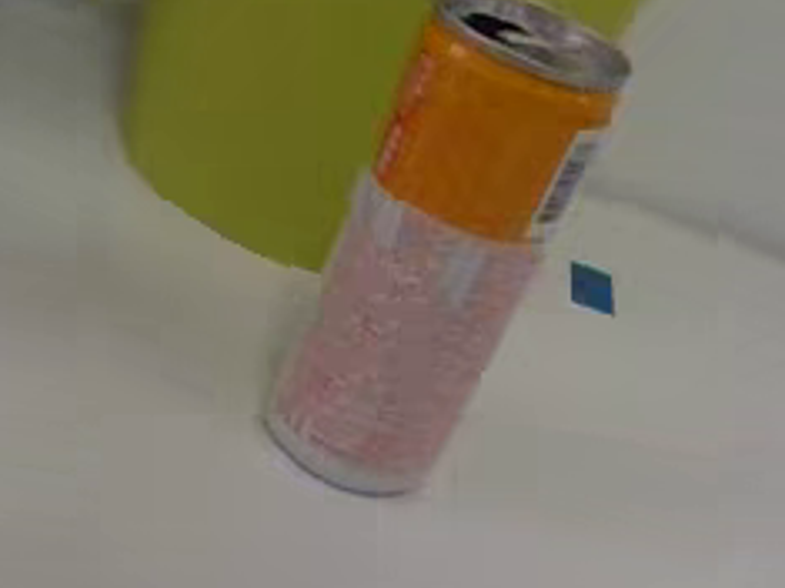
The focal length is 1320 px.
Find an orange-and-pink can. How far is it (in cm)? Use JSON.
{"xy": [489, 128], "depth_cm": 31.0}
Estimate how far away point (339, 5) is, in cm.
41.7
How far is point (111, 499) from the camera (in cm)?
34.4
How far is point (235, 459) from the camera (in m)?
0.376
